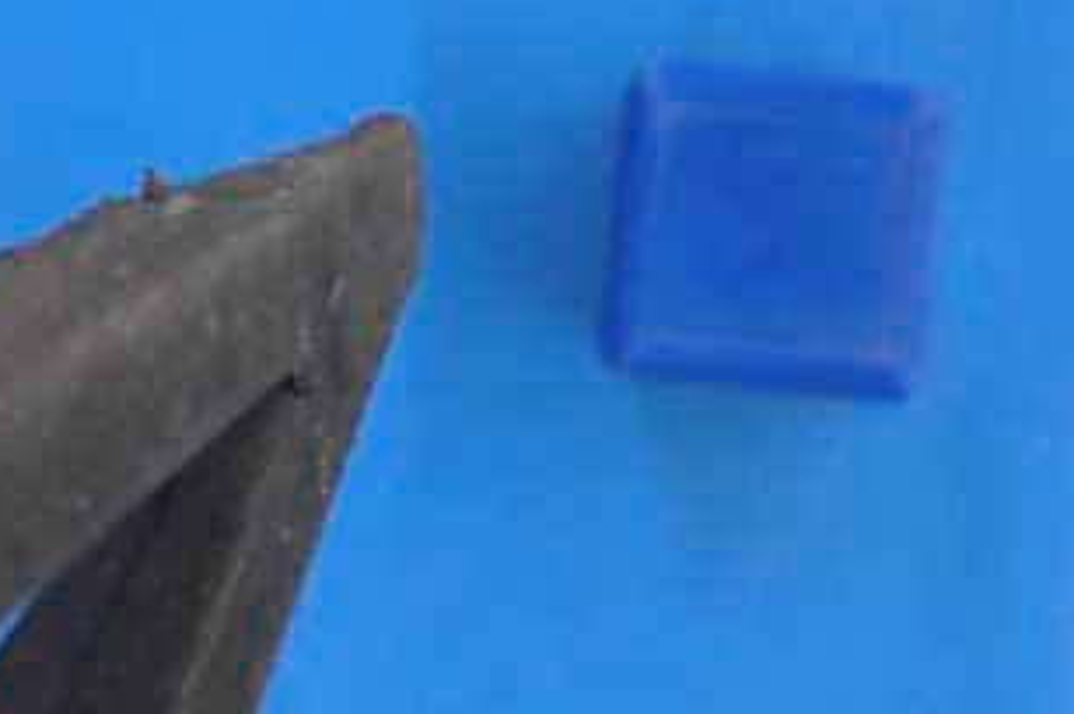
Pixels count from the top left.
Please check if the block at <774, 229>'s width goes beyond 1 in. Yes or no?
yes

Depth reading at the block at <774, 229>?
10.4 in

